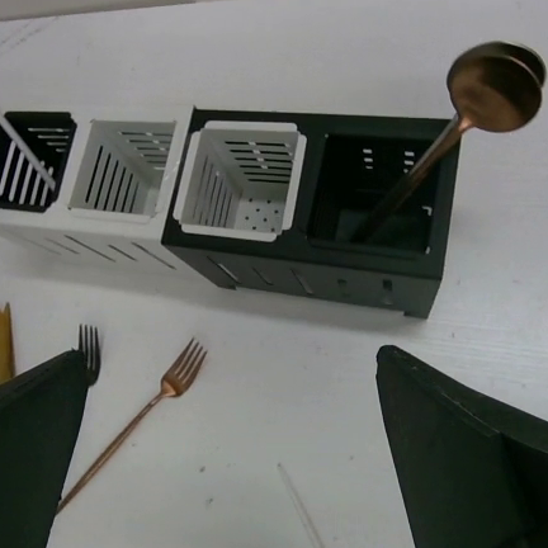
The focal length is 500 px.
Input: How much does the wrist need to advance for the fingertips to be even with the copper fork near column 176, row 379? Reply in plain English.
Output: Looking down the gripper's axis, the fingertips are behind the copper fork near column 176, row 379 by 15.4 centimetres.
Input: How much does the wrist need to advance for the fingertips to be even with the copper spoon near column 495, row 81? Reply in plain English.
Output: Looking down the gripper's axis, the fingertips are behind the copper spoon near column 495, row 81 by 17.0 centimetres.
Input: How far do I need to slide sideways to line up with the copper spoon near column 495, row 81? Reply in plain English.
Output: Measured left/right from the fingertips, the copper spoon near column 495, row 81 sits 13.5 centimetres right.
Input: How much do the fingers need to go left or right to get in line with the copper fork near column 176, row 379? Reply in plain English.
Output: Lining my fingers up with the copper fork near column 176, row 379 takes a sideways move of 5.9 centimetres left.
